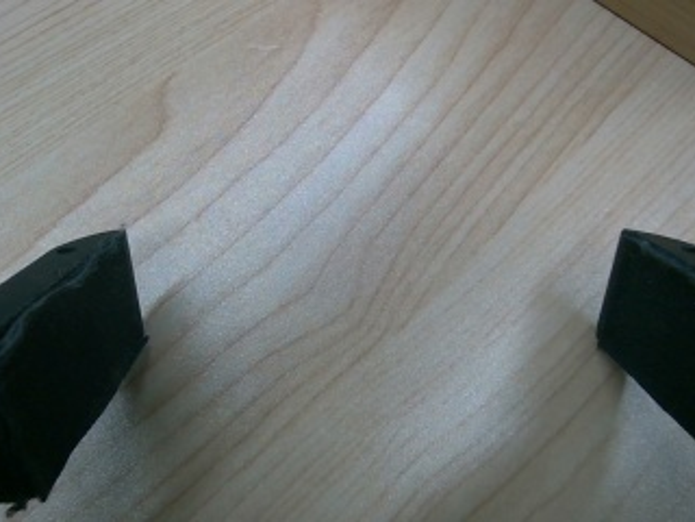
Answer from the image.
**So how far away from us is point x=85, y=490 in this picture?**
8.1 cm

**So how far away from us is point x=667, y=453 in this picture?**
8.7 cm

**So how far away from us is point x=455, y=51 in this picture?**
12.4 cm

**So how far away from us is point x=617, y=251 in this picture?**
8.1 cm

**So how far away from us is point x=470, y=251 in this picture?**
10.2 cm

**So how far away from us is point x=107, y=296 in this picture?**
7.3 cm

